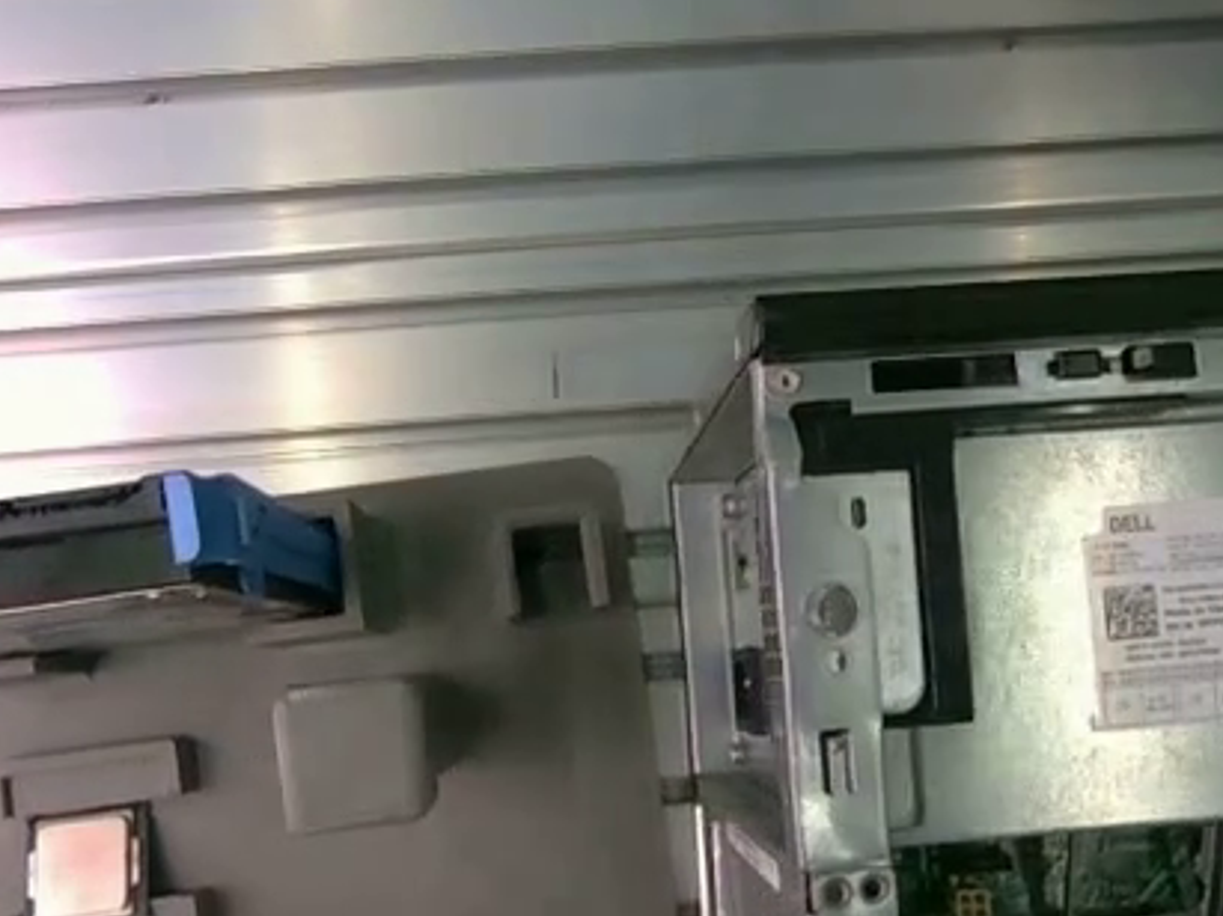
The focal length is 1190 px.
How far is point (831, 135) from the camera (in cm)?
38.9
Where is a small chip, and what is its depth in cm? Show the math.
Pixel: (87, 858)
Edges: (28, 871), (138, 871)
Apparent size = 138 - 28 = 110 px
True size ≈ 3.4 cm
Depth = focal length · true size / apparent size = 1190 · 3.4 / 110 = 36.8 cm
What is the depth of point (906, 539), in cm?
21.0
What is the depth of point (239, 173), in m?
0.38
